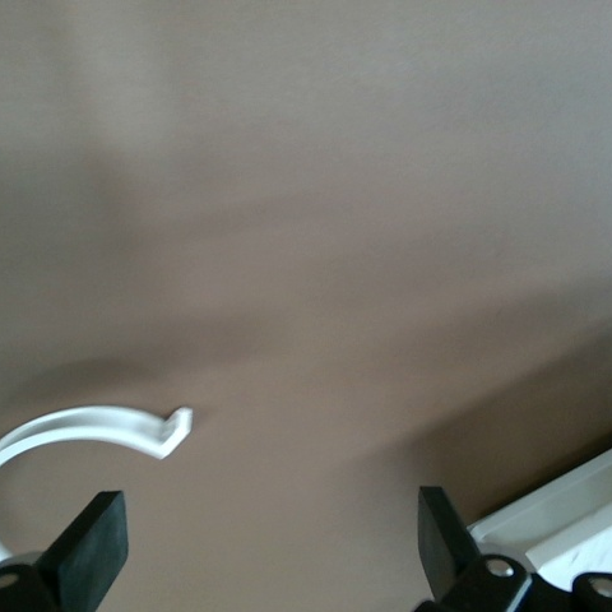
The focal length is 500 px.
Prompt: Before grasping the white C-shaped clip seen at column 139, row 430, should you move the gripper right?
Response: no

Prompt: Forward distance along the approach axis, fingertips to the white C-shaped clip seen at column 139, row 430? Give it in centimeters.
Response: roughly 15.7 cm

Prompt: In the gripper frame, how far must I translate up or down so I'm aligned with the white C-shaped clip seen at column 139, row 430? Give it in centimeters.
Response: down: 3.0 cm

